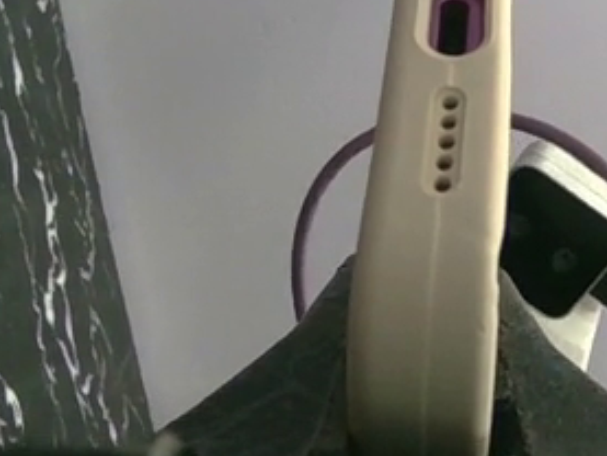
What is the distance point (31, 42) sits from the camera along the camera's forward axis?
710 millimetres

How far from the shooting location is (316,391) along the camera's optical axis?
0.094 meters

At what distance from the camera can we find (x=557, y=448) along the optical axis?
0.077 m

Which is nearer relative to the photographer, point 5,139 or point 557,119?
point 5,139

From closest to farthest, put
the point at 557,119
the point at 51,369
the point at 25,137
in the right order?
the point at 51,369, the point at 25,137, the point at 557,119

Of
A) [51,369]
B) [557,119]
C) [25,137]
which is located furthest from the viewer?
[557,119]

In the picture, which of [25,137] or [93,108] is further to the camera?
[93,108]

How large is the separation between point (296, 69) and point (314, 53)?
20 millimetres

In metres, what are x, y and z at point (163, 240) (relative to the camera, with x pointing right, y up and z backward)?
(-0.113, -0.009, -0.816)

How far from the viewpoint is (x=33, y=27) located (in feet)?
2.377

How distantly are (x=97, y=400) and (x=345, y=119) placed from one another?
11.54 inches

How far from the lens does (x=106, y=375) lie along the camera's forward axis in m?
0.708

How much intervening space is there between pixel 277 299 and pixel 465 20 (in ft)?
2.329

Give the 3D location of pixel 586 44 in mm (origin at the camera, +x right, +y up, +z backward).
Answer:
(236, 152, -759)

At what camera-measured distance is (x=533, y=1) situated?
2.520ft

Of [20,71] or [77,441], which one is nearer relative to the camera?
[77,441]

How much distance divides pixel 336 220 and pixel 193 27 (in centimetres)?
20.3

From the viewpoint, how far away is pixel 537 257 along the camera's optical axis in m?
0.293

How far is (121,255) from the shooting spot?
2.665ft

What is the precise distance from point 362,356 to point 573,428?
0.064ft

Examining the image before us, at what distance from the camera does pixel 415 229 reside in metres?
0.086

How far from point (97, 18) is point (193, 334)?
277 mm

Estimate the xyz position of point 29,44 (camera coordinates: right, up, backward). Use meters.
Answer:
(-0.194, 0.133, -0.711)
